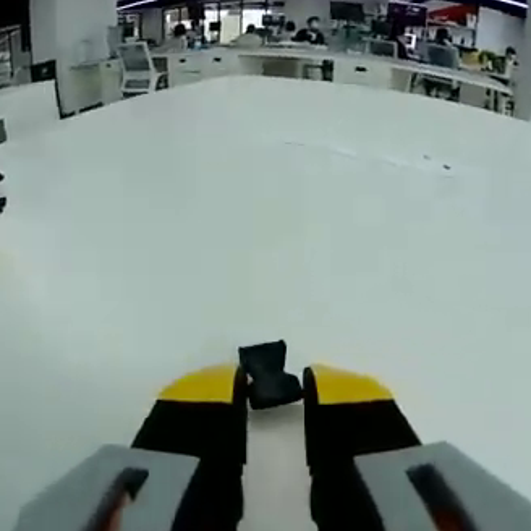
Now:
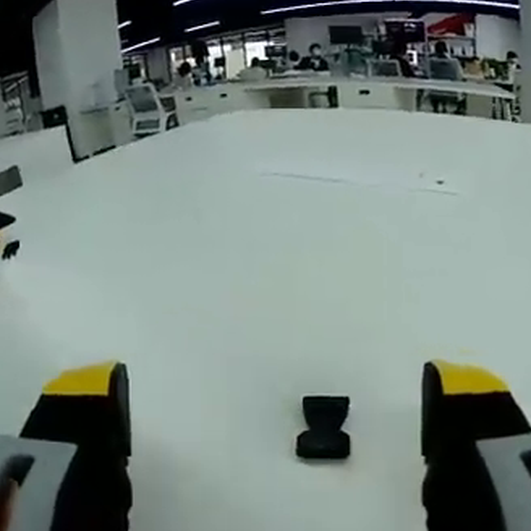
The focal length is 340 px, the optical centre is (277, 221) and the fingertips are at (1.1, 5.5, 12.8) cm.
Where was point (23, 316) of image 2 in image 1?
[8, 282]
